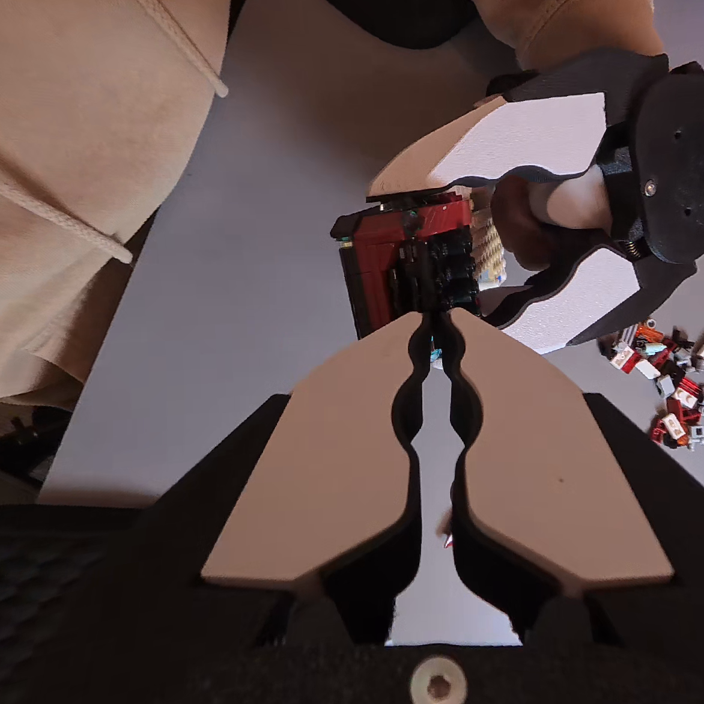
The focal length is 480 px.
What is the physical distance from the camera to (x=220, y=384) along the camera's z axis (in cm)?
32.4

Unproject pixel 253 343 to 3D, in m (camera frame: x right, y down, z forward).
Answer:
(-0.057, -0.005, 0.322)

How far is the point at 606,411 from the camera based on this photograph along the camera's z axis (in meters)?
0.08

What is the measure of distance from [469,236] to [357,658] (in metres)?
0.13

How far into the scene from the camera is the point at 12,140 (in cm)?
23.7

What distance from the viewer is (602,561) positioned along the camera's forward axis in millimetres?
60

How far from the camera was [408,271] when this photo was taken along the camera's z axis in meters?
0.14

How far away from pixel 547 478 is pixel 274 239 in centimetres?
27.3

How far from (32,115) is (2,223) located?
0.05 meters

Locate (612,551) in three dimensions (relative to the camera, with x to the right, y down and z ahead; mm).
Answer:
(36, 28, 61)

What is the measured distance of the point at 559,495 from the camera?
2.77 inches

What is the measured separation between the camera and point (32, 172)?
0.823 feet

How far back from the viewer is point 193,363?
32.4 cm

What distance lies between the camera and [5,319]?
1.020 feet

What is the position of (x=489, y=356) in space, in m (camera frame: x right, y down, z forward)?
(0.031, 0.001, 0.104)
